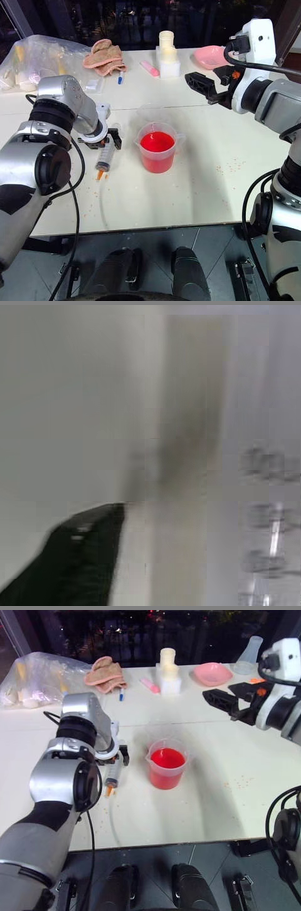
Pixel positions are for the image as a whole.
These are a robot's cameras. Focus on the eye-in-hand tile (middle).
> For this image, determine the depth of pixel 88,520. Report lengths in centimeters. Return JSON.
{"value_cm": 8.2}
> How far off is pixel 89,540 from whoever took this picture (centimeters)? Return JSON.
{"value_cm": 7.7}
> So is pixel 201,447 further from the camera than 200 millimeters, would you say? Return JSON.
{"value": false}
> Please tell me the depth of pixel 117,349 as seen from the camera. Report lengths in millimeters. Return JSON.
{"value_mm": 94}
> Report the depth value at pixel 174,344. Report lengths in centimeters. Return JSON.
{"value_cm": 9.2}
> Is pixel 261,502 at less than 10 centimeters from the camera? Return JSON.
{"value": true}
